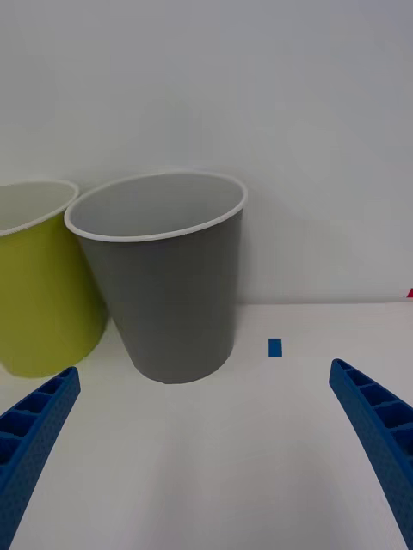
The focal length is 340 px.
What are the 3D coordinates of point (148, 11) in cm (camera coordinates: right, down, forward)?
(-6.1, -29.6, 37.1)

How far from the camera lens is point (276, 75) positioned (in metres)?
0.388

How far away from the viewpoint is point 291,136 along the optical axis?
425mm

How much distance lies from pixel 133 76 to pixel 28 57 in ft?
0.432

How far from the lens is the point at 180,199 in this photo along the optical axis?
47.9 cm

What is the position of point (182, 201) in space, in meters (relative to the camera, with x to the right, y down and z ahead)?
(-0.029, -0.108, 0.480)

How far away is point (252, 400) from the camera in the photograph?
1.380ft

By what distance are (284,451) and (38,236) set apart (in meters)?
0.359

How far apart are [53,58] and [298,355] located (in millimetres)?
496

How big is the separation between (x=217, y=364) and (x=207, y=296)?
0.430 feet

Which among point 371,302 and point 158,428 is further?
point 371,302

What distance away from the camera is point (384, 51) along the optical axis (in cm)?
36.3

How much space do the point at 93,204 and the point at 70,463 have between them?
30.7 cm

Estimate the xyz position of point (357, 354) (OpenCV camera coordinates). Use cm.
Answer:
(21.4, 10.7, 46.6)

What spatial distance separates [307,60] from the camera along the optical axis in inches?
14.79

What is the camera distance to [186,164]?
46.3 cm

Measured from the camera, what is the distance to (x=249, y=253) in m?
0.534

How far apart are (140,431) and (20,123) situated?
1.427 ft

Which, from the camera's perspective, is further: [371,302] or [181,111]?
[371,302]

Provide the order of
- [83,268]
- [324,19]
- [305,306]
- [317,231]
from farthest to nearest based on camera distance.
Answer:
[305,306] > [317,231] > [83,268] > [324,19]

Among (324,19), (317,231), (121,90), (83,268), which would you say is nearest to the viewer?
(324,19)

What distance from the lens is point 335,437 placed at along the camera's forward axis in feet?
1.213

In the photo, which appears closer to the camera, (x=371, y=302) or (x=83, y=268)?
(x=83, y=268)
